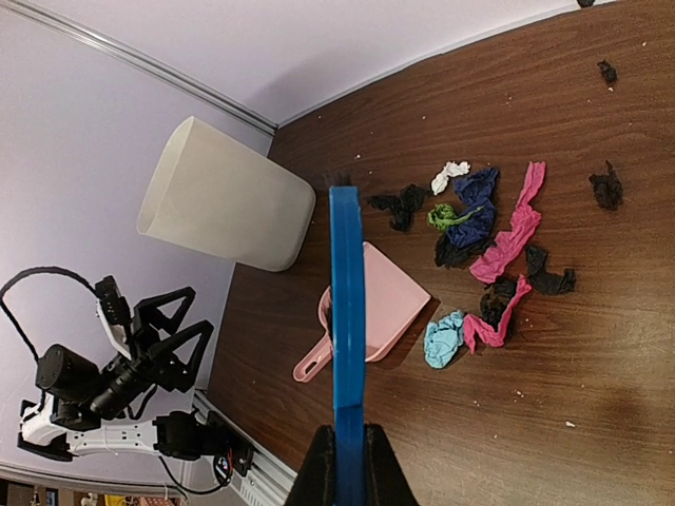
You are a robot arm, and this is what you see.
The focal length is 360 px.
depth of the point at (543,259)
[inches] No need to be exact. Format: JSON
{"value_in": 13}
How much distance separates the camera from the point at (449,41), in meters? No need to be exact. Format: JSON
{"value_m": 0.52}
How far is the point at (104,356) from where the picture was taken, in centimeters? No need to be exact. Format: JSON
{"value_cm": 66}
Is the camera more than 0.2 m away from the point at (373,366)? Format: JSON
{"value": true}
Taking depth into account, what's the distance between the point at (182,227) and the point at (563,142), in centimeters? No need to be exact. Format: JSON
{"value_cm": 52}
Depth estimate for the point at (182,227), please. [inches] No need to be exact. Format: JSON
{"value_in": 19}
